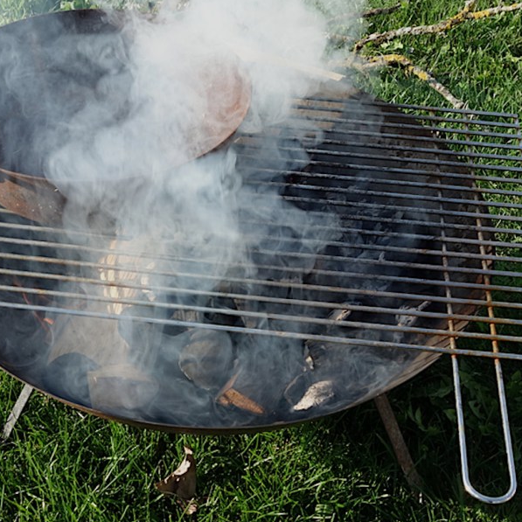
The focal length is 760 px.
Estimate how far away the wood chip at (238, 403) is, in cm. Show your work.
Opposite edges: (217, 398), (264, 412)
Actual span ≈ 13.1 cm
Apparent span = √((264 - 217)² + (412 - 398)²) = 49 px
Depth = focal length · actual span / apparent span = 760 · 13.1 / 49 = 203.2 cm
